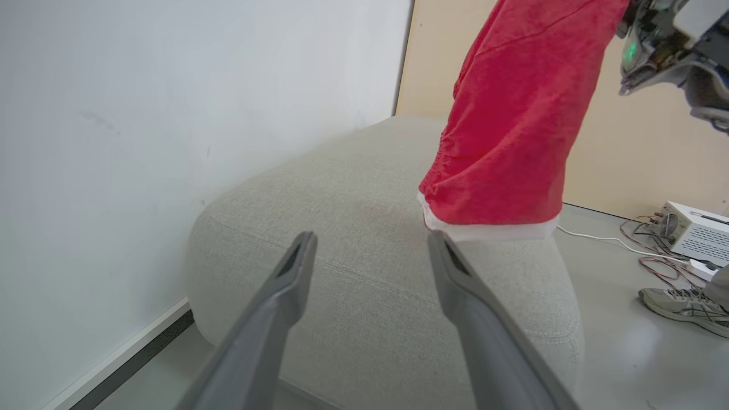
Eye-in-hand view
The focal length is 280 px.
Point (363,114) lies at roughly 115.2 cm from the camera.
The distance separating point (233,99) and point (333,191) is roughly 30.3 cm.
Point (233,99) is more remote from the camera than point (361,380) by 19.6 cm.
